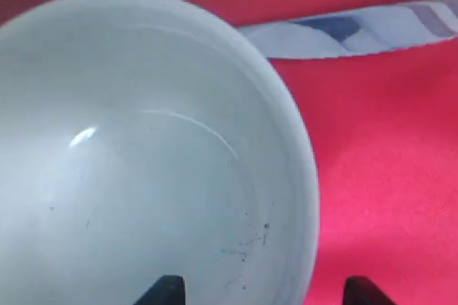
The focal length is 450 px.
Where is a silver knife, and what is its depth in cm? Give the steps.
Pixel: (374, 30)
Opposite edges: (374, 5), (381, 52)
Size in the image = √((381 - 374)² + (52 - 5)²) = 48 px
True size ≈ 1.7 cm
Depth = focal length · true size / size in the image = 450 · 1.7 / 48 = 15.9 cm
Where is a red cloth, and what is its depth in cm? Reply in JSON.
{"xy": [429, 164], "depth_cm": 15.5}
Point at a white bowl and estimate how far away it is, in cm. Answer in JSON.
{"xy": [116, 192], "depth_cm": 17.2}
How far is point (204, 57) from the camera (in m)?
0.135
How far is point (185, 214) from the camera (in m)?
0.166
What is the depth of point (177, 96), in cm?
15.9
